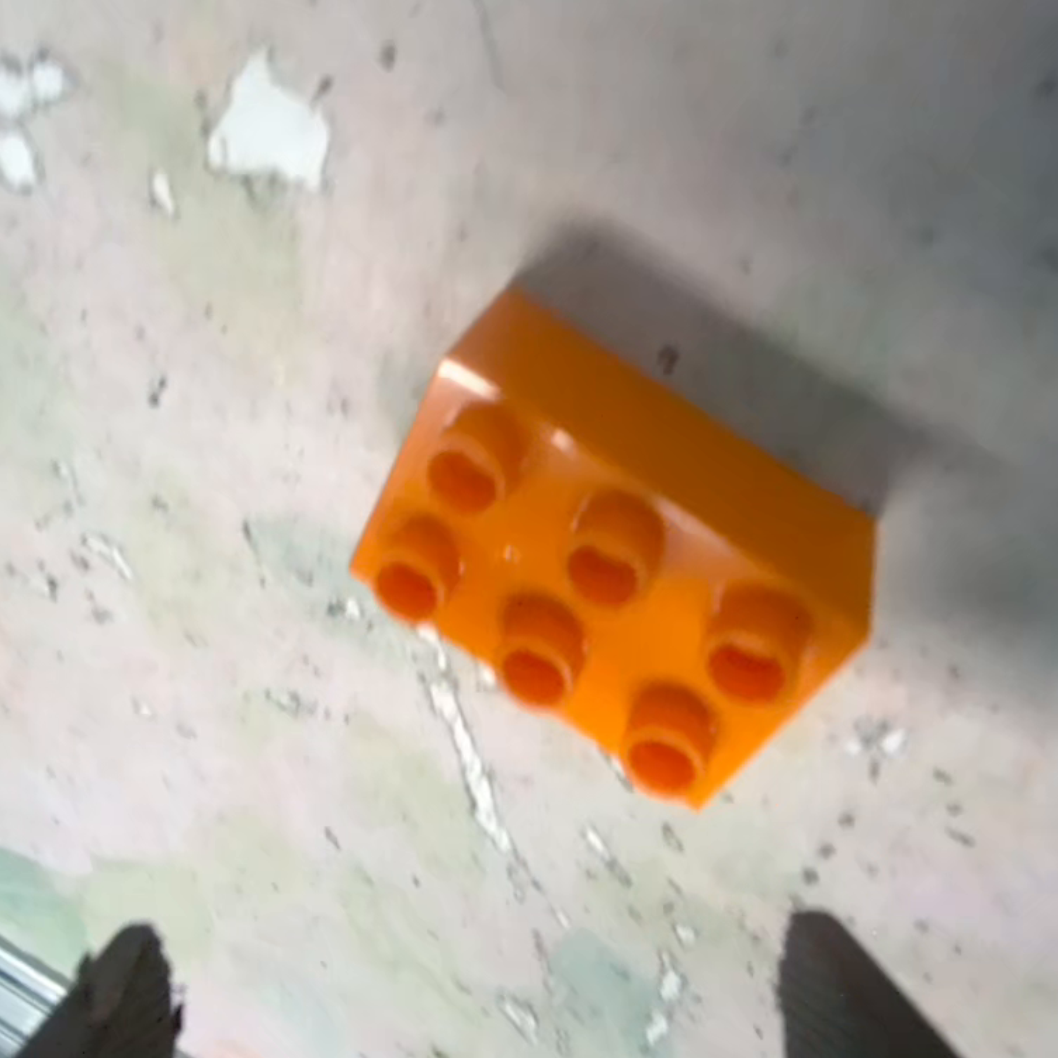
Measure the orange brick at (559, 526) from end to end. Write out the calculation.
Actual size ≈ 4.5 cm
Edge pixels: (410, 431), (814, 691)
Size in the image = √((814 - 410)² + (691 - 431)²) = 480 px
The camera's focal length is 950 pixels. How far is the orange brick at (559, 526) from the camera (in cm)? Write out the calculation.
Distance from the camera = focal length · actual size / size in the image = 950 · 4.5 / 480 = 8.9 cm
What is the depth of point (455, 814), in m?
0.15
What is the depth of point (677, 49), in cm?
9.1
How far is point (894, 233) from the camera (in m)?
0.09
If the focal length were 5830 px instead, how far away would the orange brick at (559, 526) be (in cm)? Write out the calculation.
Distance from the camera = focal length · actual size / size in the image = 5830 · 4.5 / 480 = 54.7 cm
